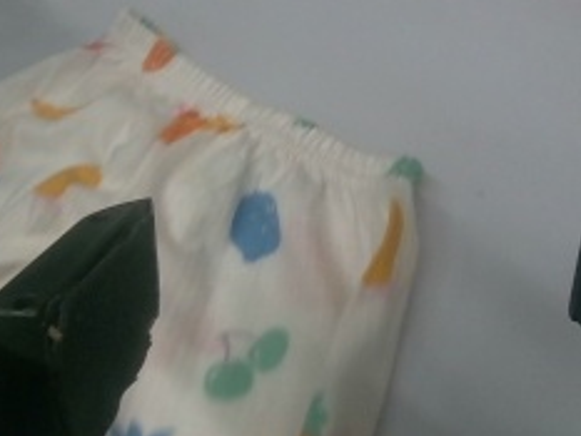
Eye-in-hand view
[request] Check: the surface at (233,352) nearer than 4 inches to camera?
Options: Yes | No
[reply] No
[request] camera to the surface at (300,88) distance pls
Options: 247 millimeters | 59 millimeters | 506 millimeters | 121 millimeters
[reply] 247 millimeters
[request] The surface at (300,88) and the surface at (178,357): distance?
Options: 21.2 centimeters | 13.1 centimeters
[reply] 13.1 centimeters
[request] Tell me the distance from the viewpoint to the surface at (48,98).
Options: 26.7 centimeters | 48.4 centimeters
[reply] 26.7 centimeters
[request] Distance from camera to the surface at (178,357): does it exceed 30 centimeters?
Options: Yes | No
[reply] No
